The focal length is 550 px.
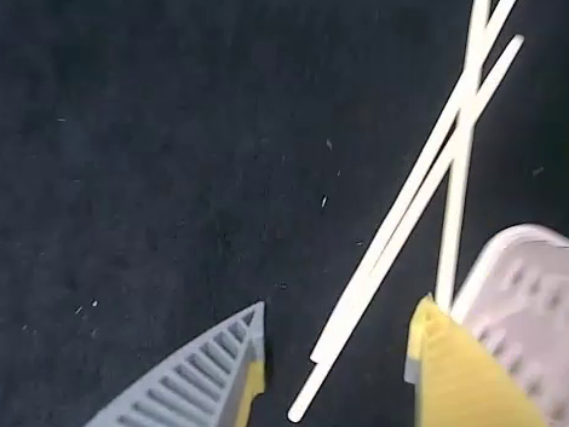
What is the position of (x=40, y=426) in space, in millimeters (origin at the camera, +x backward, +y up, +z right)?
(-256, -98, -113)

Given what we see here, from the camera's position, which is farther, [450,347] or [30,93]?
[30,93]

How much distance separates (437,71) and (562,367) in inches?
5.19

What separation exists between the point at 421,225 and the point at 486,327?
52mm

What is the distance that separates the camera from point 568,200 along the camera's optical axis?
9.53 inches

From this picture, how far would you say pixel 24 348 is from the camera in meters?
0.252

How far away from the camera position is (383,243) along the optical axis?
0.802 ft

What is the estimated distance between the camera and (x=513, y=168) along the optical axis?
241 mm

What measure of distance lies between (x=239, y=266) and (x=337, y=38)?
0.108 metres

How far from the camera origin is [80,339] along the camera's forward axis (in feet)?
0.821

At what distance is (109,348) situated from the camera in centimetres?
25.1

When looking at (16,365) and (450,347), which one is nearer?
(450,347)

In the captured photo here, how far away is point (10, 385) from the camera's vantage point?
0.832 ft

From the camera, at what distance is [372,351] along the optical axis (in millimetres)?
249

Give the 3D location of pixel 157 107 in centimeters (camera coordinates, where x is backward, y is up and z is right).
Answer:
(-24.1, 4.6, -5.5)

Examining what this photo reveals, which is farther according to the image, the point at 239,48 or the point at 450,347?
the point at 239,48

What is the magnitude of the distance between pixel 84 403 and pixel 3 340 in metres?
0.046

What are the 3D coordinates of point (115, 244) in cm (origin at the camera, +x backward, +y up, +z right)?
(-24.6, -1.4, -7.5)

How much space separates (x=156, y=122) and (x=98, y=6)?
5.3cm

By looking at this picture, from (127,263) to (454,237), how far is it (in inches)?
5.76

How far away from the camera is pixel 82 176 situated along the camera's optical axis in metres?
0.244
